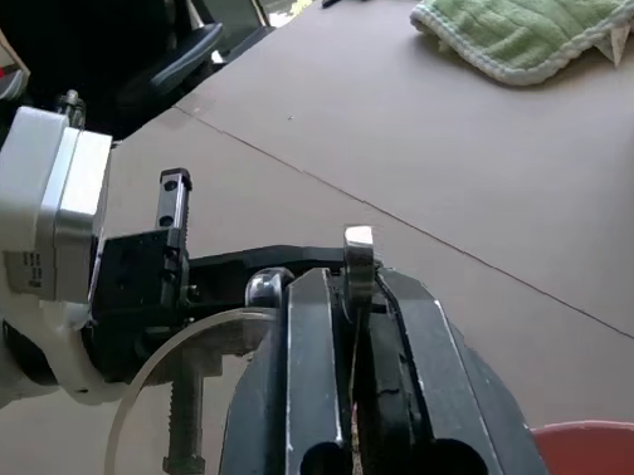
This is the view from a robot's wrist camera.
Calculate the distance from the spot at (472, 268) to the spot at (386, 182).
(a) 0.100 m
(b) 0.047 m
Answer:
(a)
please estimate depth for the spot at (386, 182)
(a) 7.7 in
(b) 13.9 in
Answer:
(b)
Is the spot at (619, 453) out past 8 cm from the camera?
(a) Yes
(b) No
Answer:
(a)
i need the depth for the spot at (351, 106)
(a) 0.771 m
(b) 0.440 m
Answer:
(b)
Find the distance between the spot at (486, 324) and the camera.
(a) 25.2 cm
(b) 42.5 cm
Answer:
(a)
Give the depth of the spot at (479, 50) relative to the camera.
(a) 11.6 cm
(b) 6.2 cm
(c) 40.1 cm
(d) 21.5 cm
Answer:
(c)
